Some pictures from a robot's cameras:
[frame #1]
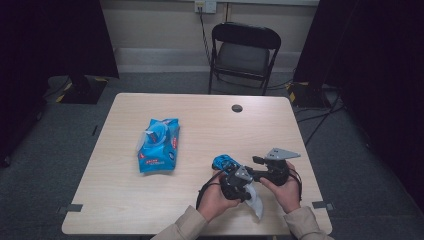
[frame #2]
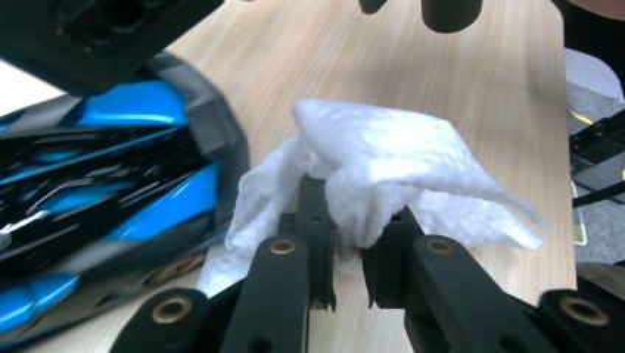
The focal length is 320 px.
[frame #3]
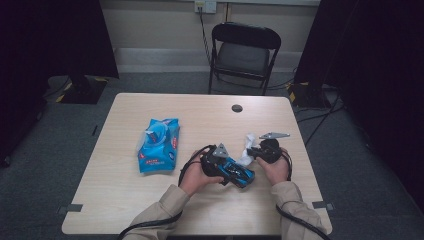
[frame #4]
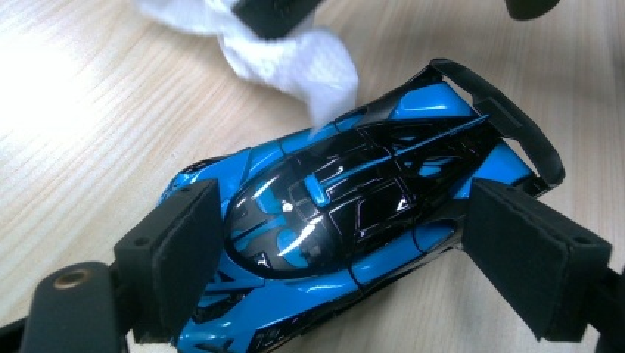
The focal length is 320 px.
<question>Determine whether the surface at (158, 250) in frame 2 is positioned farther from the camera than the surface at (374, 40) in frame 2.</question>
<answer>No</answer>
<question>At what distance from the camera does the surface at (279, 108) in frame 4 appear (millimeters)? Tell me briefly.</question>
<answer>Roughly 161 mm from the viewpoint.</answer>
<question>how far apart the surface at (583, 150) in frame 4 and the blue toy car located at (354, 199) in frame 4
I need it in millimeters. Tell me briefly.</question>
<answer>Estimated: 137 mm.</answer>
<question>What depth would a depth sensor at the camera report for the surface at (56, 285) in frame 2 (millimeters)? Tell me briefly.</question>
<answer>Estimated at 78 mm.</answer>
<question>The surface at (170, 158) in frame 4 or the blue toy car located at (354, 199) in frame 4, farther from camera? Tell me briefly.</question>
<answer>Farther: the surface at (170, 158) in frame 4</answer>
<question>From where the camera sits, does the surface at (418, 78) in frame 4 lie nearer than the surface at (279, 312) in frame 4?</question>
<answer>No</answer>
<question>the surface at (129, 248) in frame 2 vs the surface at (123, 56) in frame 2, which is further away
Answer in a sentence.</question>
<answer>The surface at (129, 248) in frame 2 lies farther out.</answer>
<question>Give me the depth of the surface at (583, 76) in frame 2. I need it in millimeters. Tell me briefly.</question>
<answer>Depth: 1180 mm.</answer>
